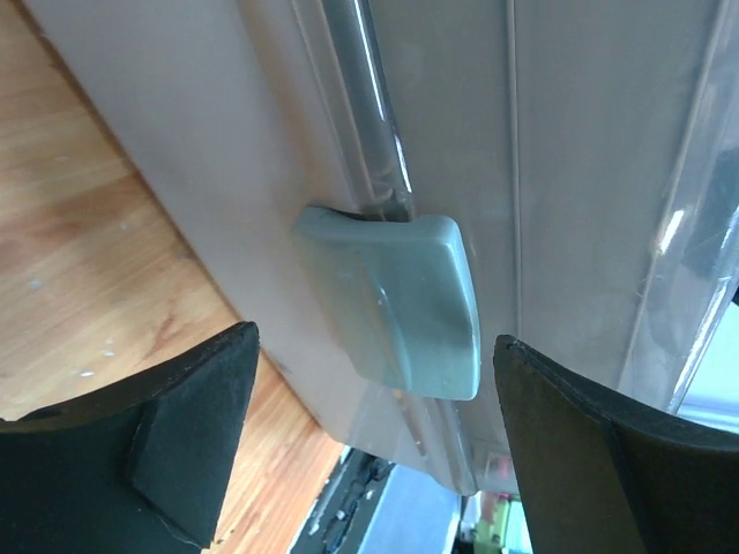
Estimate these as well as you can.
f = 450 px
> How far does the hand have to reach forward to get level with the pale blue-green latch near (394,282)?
approx. 0.01 m
